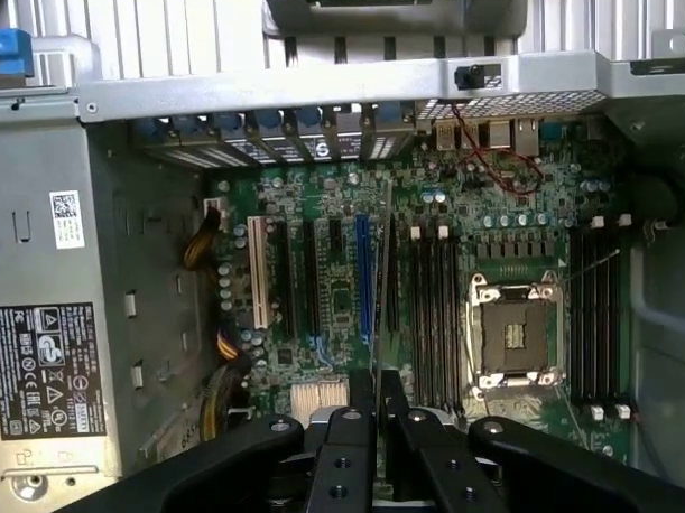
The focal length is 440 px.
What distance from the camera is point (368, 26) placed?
0.348 m

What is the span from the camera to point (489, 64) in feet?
0.613

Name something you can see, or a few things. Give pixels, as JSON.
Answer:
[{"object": "ram", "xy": [382, 276]}]

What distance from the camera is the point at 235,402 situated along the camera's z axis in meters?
0.351

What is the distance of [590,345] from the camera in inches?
13.64

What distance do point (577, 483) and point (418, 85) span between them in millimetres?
156

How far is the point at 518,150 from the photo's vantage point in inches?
12.14

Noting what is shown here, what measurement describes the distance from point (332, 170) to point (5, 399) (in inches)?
9.60

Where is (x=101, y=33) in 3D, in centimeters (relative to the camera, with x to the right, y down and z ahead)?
(-19.5, -18.1, 35.3)

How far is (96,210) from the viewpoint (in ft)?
0.655

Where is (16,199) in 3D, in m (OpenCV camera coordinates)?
(-0.147, -0.026, 0.196)

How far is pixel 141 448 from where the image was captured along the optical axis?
228mm

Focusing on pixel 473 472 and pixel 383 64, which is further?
pixel 383 64

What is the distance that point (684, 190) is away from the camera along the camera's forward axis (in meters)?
0.284

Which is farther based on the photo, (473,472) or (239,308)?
(239,308)

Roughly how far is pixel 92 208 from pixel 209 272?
5.80 inches

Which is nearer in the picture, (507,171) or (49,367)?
(49,367)

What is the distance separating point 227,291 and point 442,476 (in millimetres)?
282
